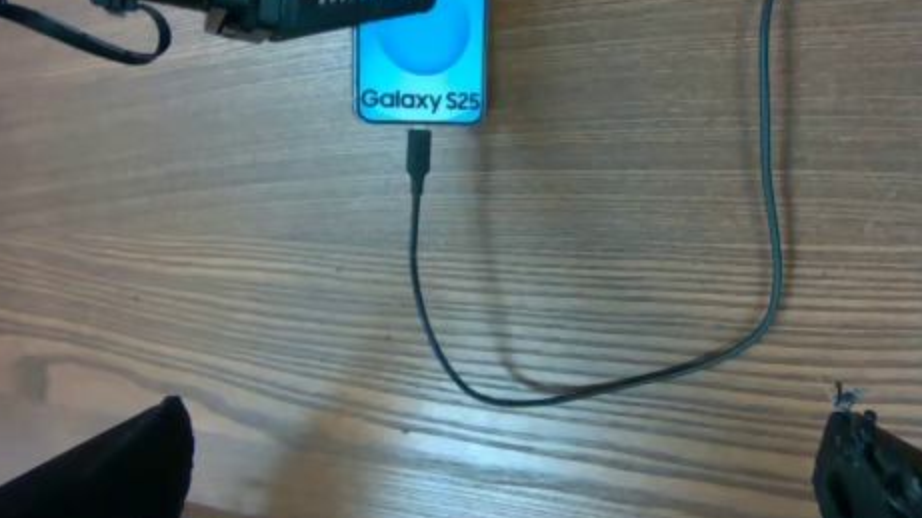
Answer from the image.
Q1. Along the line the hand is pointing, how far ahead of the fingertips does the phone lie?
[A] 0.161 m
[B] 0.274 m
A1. [B]

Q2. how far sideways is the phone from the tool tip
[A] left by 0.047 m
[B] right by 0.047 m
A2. [A]

